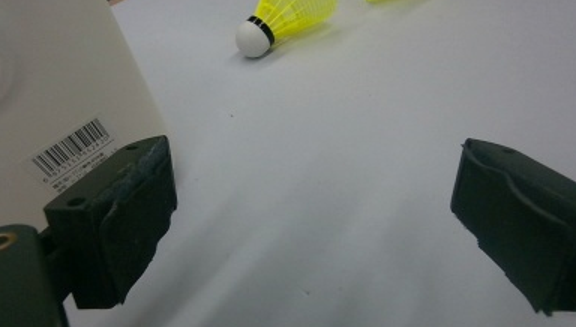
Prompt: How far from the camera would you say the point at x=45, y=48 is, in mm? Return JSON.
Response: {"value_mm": 107}

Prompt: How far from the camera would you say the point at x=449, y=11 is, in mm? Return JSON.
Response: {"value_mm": 273}

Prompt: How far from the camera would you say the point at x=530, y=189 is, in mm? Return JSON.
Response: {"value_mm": 69}

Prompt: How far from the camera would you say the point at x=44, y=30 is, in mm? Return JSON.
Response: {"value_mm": 106}

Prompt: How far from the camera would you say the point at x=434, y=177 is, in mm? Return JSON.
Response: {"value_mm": 157}

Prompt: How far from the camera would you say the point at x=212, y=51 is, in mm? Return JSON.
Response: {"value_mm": 283}

